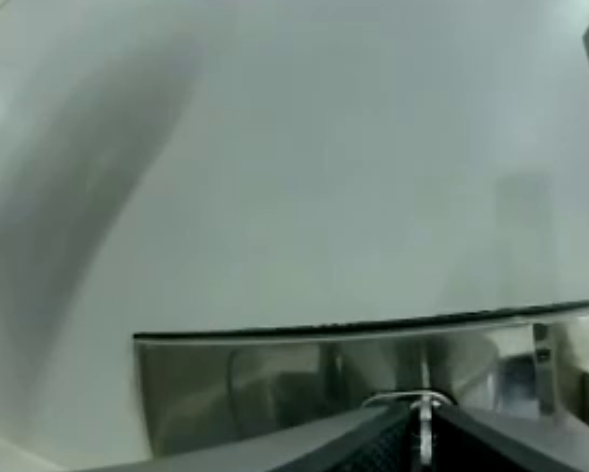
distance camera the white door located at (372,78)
approx. 15.2 centimetres

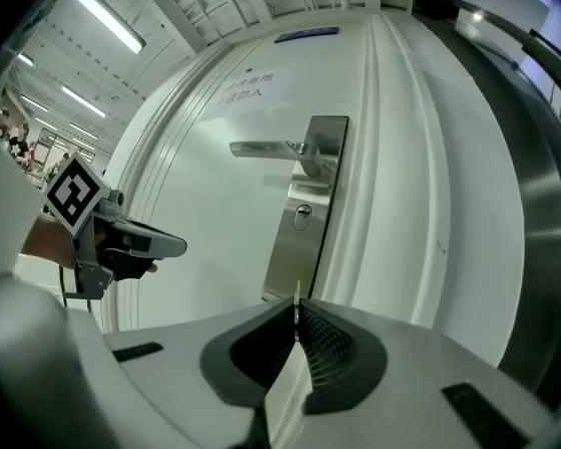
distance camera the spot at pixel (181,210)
approx. 34.3 centimetres

